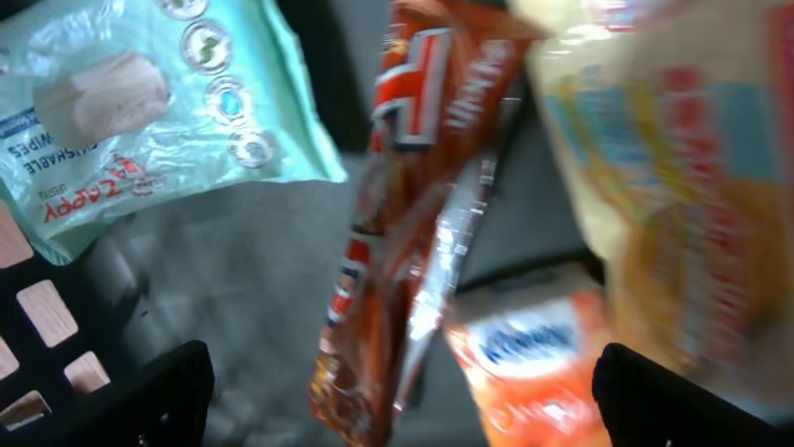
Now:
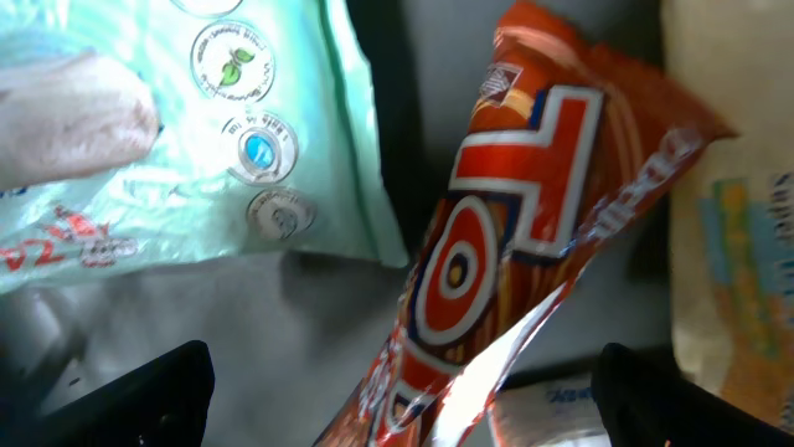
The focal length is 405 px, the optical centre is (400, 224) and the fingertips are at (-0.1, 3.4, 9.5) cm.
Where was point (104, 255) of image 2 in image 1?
[146, 187]
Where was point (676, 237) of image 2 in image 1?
[552, 139]
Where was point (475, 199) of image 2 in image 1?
[379, 120]
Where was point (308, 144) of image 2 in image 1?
[261, 94]
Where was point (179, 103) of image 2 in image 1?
[177, 78]
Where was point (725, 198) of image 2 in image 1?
[557, 92]
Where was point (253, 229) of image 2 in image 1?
[235, 159]
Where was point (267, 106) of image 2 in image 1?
[231, 71]
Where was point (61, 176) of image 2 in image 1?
[115, 134]
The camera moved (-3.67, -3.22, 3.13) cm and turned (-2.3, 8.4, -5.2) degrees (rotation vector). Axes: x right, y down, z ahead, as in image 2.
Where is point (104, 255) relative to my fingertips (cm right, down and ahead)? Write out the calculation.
Match in image 1: (146, 187)
Lens distortion: small
With the camera's turn undone = (146, 187) rotated by (2.3, -8.4, 5.2) degrees = (58, 137)
Disparity in y = 137 − 255 = -118 px
Pixels from centre = 137 − 224 = -87 px
Depth = (focal length × move down − pixels from centre × move ahead) ÷ disparity = (405 × (-3.22) − (-87) × 3.13) ÷ (-118) = (-1304.1 − (-272.31)) ÷ (-118) = -1031.79 ÷ (-118) = 8.7 cm
Right of the camera = (x − centre x) × depth ÷ focal length = (104 − 400) × 8.7 ÷ 405 = -6.4 cm
Down from the camera = (y − centre y) × depth ÷ focal length = (255 − 224) × 8.7 ÷ 405 = 0.7 cm
Offset = (right, down, depth) − fingertips = (-6.4, 0.7, 8.7) − (-0.1, 3.4, 9.5) = (-6.3, -2.7, -0.8) cm
Between the fingers? no
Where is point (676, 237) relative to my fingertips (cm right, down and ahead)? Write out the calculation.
Match in image 1: (552, 139)
Lens distortion: small
With the camera's turn undone = (552, 139) rotated by (2.3, -8.4, 5.2) degrees = (496, 137)
Disparity in x = 496 − 676 = -180 px
Pixels from centre = 496 − 400 = 96 px
Depth = (focal length × move right − pixels from centre × move ahead) ÷ disparity = (405 × (-3.67) − 96 × 3.13) ÷ (-180) = (-1486.35 − 300.48) ÷ (-180) = -1786.83 ÷ (-180) = 9.9 cm
Right of the camera = (x − centre x) × depth ÷ focal length = (676 − 400) × 9.9 ÷ 405 = 6.7 cm
Down from the camera = (y − centre y) × depth ÷ focal length = (237 − 224) × 9.9 ÷ 405 = 0.3 cm
Offset = (right, down, depth) − fingertips = (6.7, 0.3, 9.9) − (-0.1, 3.4, 9.5) = (6.8, -3.1, 0.4) cm
Between the fingers? no
